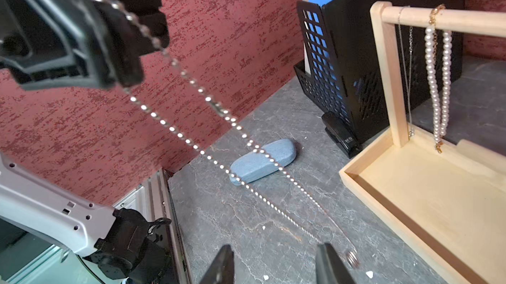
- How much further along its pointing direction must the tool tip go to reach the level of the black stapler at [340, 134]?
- 354 mm
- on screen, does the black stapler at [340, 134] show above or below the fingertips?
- Above
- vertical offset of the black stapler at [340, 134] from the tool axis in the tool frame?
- Down by 146 mm
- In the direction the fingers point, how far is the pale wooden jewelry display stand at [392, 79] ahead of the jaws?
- 284 mm
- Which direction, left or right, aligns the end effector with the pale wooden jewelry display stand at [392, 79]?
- Right
